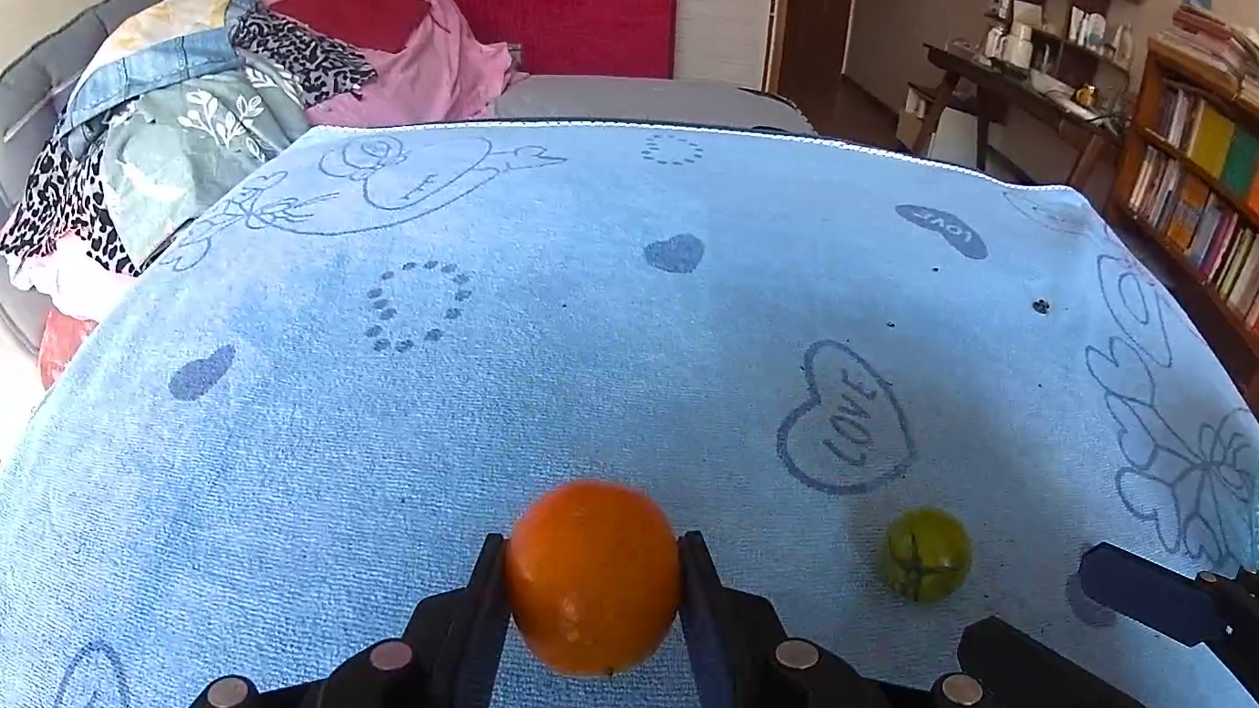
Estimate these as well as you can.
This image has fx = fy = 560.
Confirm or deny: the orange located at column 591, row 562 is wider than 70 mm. no
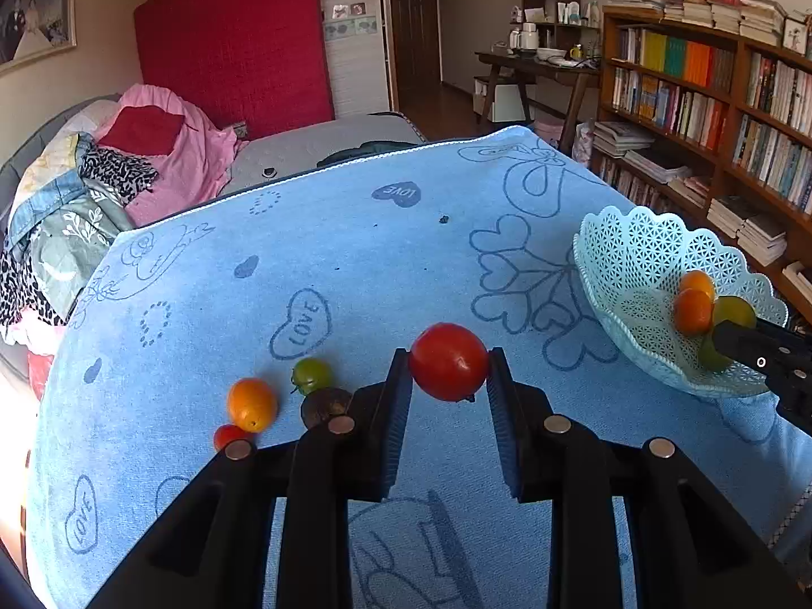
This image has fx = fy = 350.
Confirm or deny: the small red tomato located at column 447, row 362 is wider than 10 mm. yes
